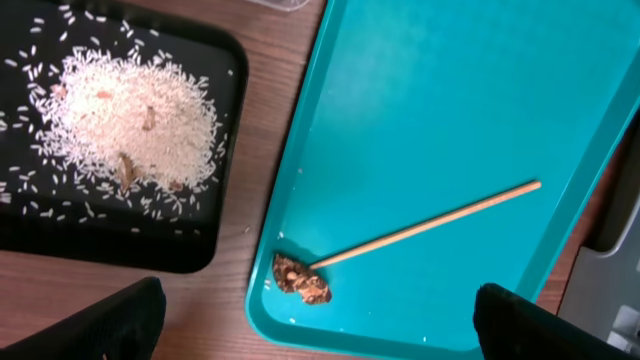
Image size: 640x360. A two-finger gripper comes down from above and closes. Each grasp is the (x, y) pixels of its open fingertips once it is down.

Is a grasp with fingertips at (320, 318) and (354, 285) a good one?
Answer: No

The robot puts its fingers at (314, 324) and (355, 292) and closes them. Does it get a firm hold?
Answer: No

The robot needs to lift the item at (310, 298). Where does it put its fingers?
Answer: [[285, 294], [320, 260]]

